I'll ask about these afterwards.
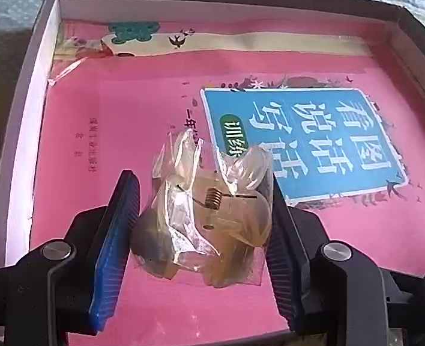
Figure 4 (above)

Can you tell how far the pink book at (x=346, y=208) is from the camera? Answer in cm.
About 19.6 centimetres
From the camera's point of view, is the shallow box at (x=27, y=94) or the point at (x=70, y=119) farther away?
The point at (x=70, y=119)
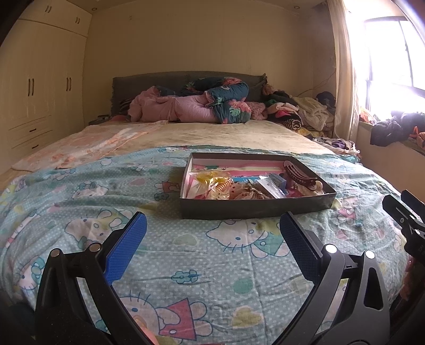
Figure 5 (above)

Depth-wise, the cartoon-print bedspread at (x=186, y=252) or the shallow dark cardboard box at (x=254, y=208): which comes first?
The cartoon-print bedspread
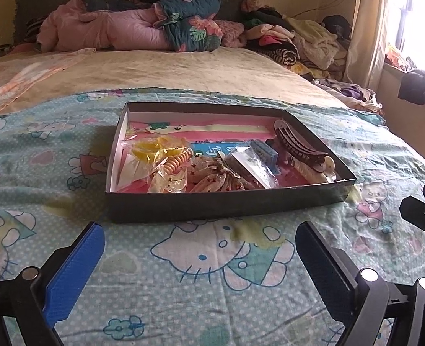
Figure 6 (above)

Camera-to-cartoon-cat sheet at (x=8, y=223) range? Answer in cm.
About 16.9 centimetres
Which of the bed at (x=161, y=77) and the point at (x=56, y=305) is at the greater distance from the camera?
The bed at (x=161, y=77)
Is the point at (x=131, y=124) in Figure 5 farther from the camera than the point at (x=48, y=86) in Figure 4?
Yes
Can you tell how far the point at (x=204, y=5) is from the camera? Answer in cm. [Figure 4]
About 25.4 centimetres
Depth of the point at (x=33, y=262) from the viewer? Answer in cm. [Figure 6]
About 15.1 centimetres
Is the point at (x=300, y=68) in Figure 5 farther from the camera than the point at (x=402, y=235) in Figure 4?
Yes
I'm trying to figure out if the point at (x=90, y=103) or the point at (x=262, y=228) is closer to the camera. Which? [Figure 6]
The point at (x=262, y=228)
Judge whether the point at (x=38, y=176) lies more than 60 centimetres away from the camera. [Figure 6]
No
